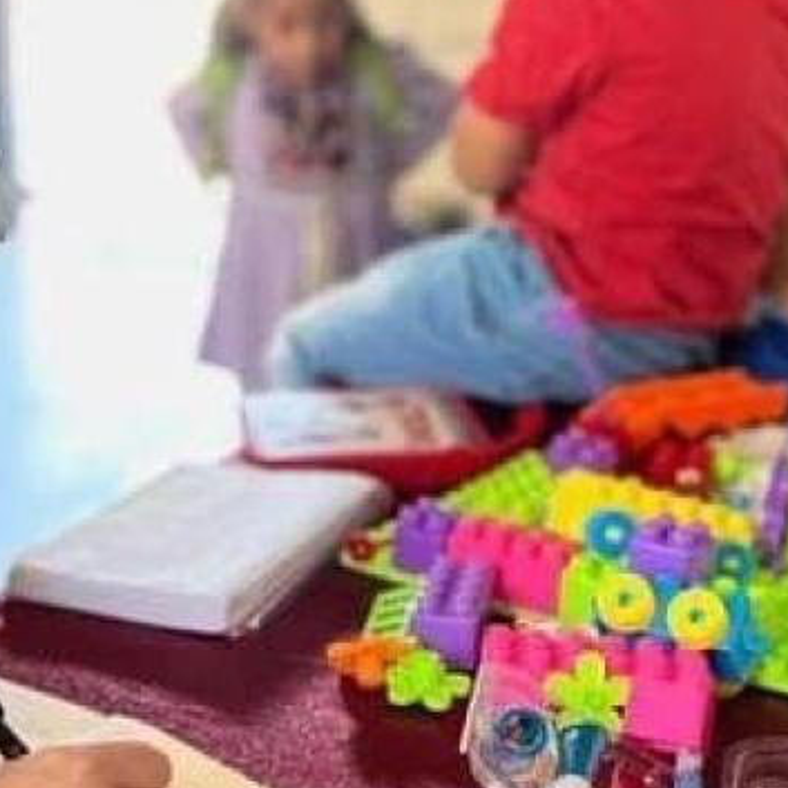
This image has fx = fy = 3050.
Operator: Longest visible extent of the plastic toy block at (639,661)?
Robot: roughly 0.09 meters
